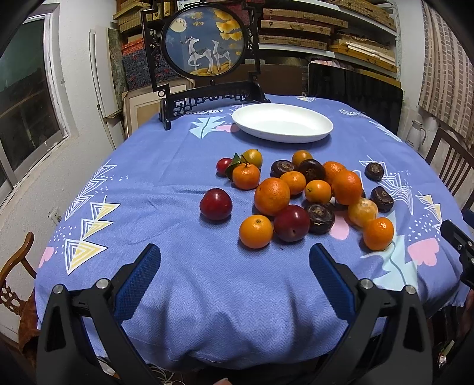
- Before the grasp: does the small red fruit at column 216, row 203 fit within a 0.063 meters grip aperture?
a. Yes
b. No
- a
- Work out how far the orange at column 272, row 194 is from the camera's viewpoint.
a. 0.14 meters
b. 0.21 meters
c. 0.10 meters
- b
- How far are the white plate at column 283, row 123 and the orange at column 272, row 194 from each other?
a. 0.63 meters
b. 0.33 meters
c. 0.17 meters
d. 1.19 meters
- b
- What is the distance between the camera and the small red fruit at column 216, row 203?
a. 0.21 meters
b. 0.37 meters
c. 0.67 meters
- a
